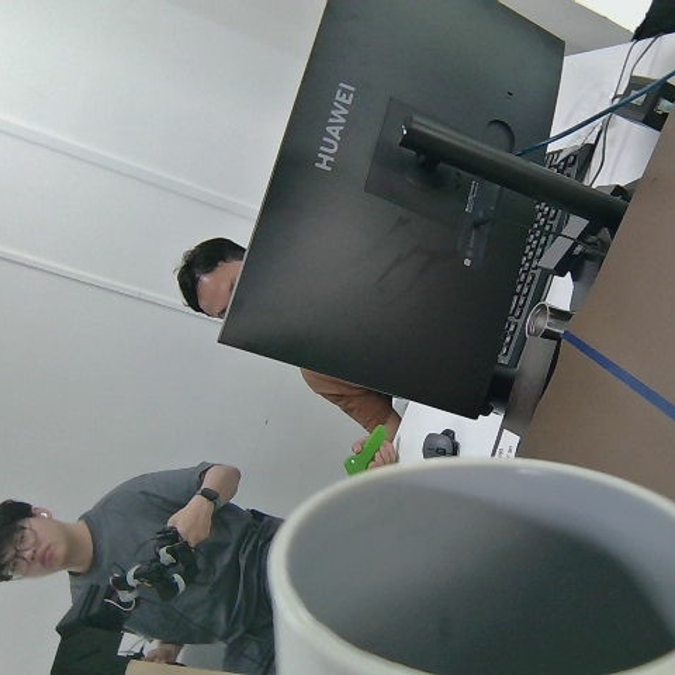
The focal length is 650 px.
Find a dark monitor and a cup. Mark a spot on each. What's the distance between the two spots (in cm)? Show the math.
Dark monitor: at (377, 281), depth ≈ 73.6 cm
Cup: at (461, 566), depth ≈ 15.7 cm
Difference in the image plane ≈ 13.5 cm
Depth difference = 73.6 - 15.7 = 57.9 cm
Total distance = sqrt(difference in the image plane^2 + depth difference^2) = sqrt(13.5^2 + 57.9^2) = 59.5 cm
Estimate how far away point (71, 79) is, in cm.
219.3
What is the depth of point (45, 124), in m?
2.209
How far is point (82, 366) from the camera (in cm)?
245.1
